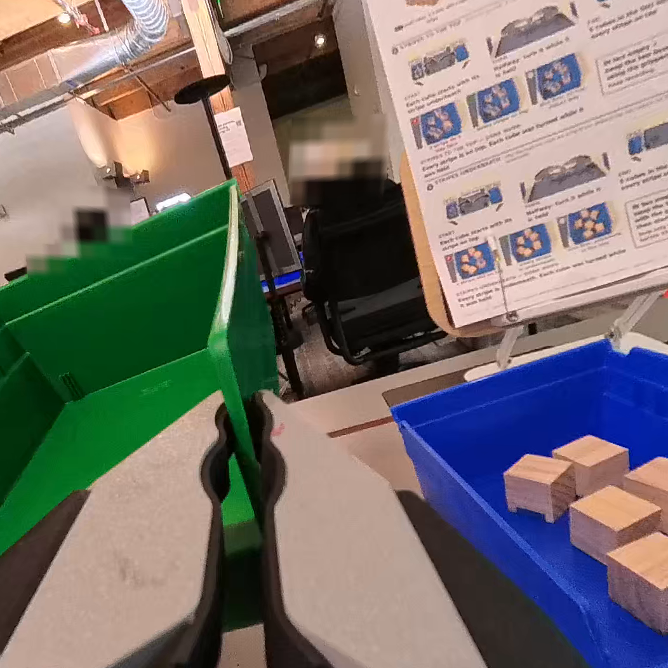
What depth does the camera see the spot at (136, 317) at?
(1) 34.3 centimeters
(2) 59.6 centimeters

(1)

